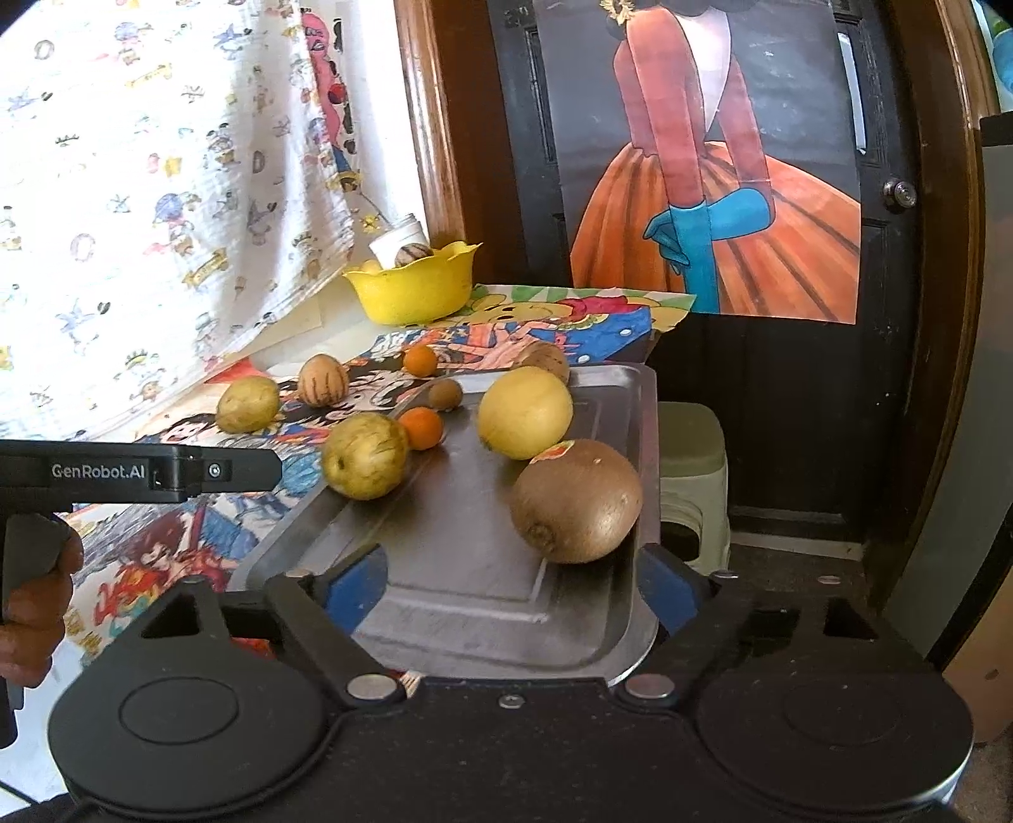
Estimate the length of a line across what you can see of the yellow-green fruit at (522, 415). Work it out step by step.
Real size ≈ 5.8 cm
Opposite edges: (490, 448), (558, 379)
Apparent size = √((558 − 490)² + (448 − 379)²) = 97 px
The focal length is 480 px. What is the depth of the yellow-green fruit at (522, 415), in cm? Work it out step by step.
Depth = focal length × real size ÷ apparent size = 480 × 5.8 ÷ 97 = 28.7 cm
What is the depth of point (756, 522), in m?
1.020
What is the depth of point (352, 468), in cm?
25.4
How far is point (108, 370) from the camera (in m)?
0.376
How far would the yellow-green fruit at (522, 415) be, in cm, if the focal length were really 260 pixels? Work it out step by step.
Depth = focal length × real size ÷ apparent size = 260 × 5.8 ÷ 97 = 15.5 cm
